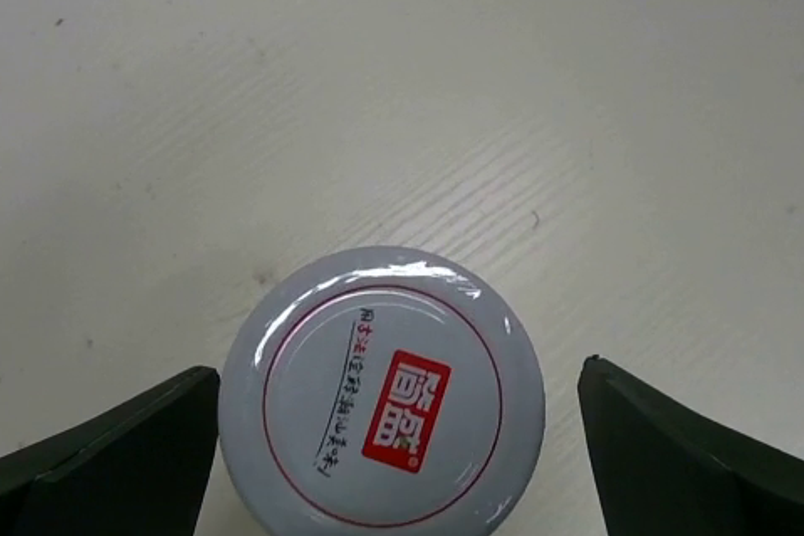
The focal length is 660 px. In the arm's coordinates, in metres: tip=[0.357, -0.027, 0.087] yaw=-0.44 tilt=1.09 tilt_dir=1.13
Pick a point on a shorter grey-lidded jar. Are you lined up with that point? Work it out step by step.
Shorter grey-lidded jar: pixel (381, 388)
Spot straight below the gripper: (398, 378)
Error right in the image ≈ -0.002 m
Error up in the image ≈ -0.004 m
Image right, in the arm's axes = (cos(yaw), sin(yaw)) = (cos(-0.44), sin(-0.44)) = (0.905, -0.426)
Image up, in the arm's axes = (-sin(yaw), cos(yaw)) = (0.426, 0.905)
Move = error right * image right + error up * image up = -0.002 * (0.905, -0.426) + (-0.004) * (0.426, 0.905) = (-0.004, -0.003) m
New position = tip + move = (0.357, -0.027) + (-0.004, -0.003) = (0.353, -0.030) m
Distance to move = sqrt((-0.004)^2 + (-0.003)^2) = 0.005 m
Lined up (within 0.02 m)? 0.005 < 0.02, so yes
